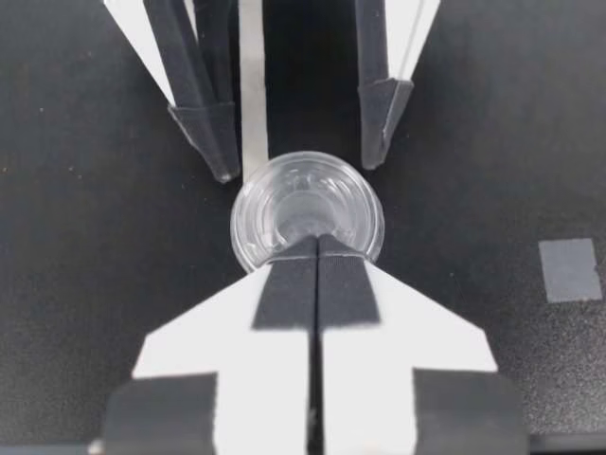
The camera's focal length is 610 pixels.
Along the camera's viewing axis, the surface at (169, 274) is 202mm out.
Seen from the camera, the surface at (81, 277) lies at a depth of 203mm.
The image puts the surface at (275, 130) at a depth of 214mm.
